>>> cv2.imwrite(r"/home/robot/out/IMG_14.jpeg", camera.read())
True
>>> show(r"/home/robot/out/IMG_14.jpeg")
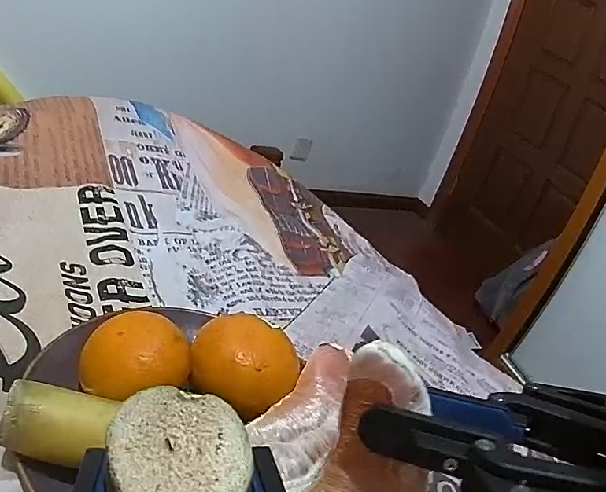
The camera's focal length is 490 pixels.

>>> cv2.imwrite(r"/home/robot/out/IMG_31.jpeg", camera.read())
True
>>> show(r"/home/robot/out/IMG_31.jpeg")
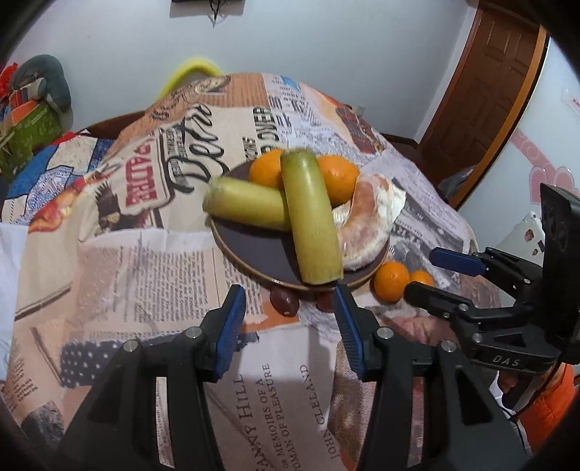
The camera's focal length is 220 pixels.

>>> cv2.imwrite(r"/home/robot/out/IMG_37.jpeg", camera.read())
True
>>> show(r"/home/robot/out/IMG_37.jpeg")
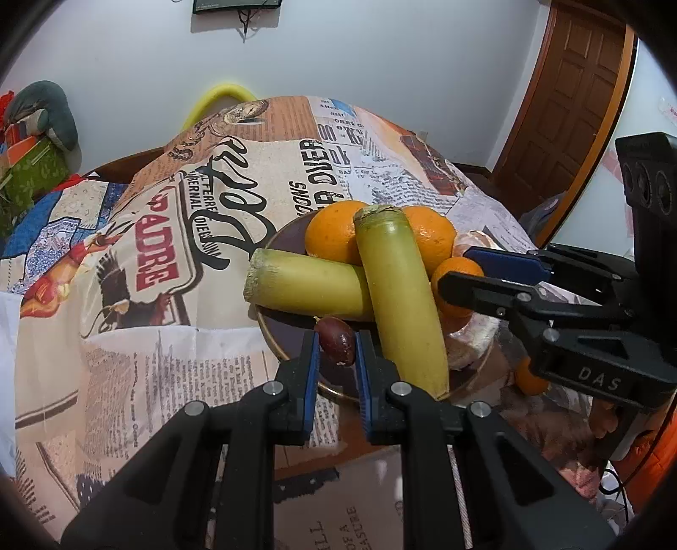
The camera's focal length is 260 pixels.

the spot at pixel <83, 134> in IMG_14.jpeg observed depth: 53 centimetres
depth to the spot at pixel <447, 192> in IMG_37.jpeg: 38 centimetres
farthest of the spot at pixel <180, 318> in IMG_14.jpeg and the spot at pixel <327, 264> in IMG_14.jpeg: The spot at pixel <327, 264> in IMG_14.jpeg
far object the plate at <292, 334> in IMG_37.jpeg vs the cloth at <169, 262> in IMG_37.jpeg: The cloth
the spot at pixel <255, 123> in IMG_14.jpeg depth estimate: 175 centimetres
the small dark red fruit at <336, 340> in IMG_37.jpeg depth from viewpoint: 11 centimetres
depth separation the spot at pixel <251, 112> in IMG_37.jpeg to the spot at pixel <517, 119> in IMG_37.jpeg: 106 centimetres
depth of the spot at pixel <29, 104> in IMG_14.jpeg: 55 centimetres
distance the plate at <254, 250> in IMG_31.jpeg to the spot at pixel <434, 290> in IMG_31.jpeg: 15 centimetres
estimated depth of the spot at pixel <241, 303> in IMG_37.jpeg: 18 centimetres
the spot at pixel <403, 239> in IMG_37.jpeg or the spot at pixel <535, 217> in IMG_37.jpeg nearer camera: The spot at pixel <403, 239> in IMG_37.jpeg
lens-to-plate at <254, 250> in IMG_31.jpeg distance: 19 centimetres
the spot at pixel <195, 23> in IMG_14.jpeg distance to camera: 140 centimetres
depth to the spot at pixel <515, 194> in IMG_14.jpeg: 206 centimetres
